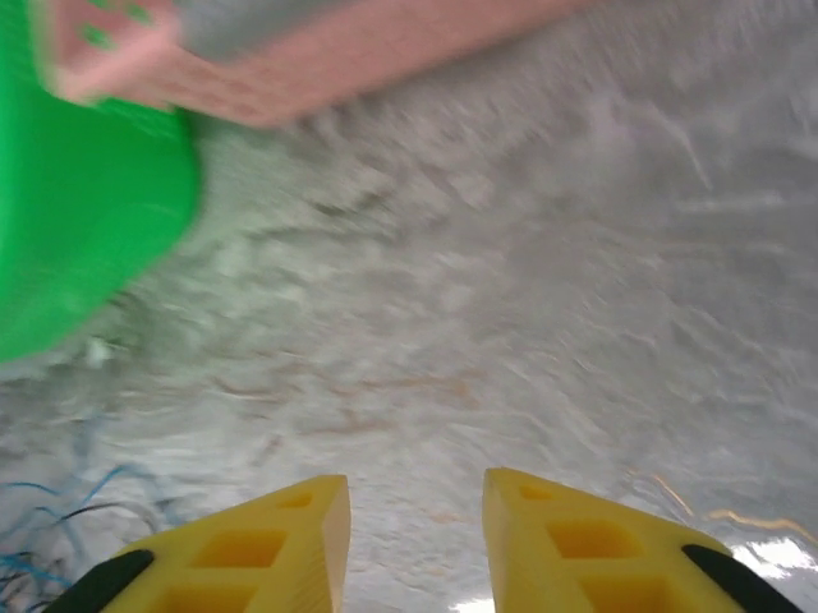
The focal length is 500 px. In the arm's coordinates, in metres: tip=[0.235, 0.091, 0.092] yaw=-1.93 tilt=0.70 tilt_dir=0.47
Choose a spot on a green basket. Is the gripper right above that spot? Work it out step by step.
Green basket: at (100, 179)
Where the gripper would land: (547, 415)
Offset right in the picture ≈ -0.150 m
Offset up in the picture ≈ 0.087 m
Picture right, in the arm's axes = (cos(yaw), sin(yaw)) = (cos(-1.93), sin(-1.93)) = (-0.352, -0.936)
Picture up, in the arm's axes = (-sin(yaw), cos(yaw)) = (0.936, -0.352)
Move = offset right × picture right + offset up × picture up = -0.150 × (-0.352, -0.936) + 0.087 × (0.936, -0.352) = (0.134, 0.110) m
Goal = tip + move = (0.235, 0.091) + (0.134, 0.110) = (0.369, 0.201) m
Distance to move = √(0.134² + 0.110²) = 0.173 m
Lined up (within 0.02 m)? 0.173 ≥ 0.02, so no
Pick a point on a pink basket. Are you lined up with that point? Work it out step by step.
Pink basket: at (362, 45)
Where the gripper would land: (547, 415)
Offset right in the picture ≈ -0.043 m
Offset up in the picture ≈ 0.116 m
Picture right, in the arm's axes = (cos(yaw), sin(yaw)) = (cos(-1.93), sin(-1.93)) = (-0.352, -0.936)
Picture up, in the arm's axes = (-sin(yaw), cos(yaw)) = (0.936, -0.352)
Move = offset right × picture right + offset up × picture up = -0.043 × (-0.352, -0.936) + 0.116 × (0.936, -0.352) = (0.124, -0.001) m
Goal = tip + move = (0.235, 0.091) + (0.124, -0.001) = (0.359, 0.090) m
Distance to move = √(0.124² + (-0.001)²) = 0.124 m
Lined up (within 0.02 m)? 0.124 ≥ 0.02, so no
